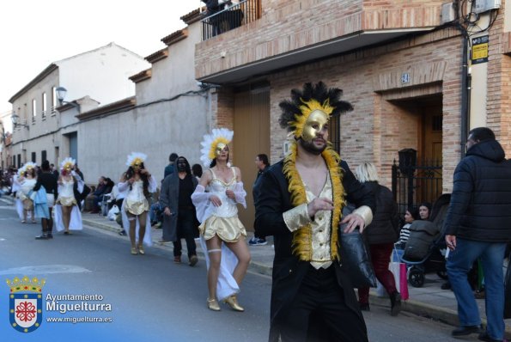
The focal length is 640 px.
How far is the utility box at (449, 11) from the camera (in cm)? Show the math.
Edges: (448, 2), (448, 22)
True span ≈ 32.7 cm
Span in pixels = 22 − 2 = 20 px
Distance = focal length × true span / span in pixels = 640 × 32.7 / 20 = 1046.4 cm
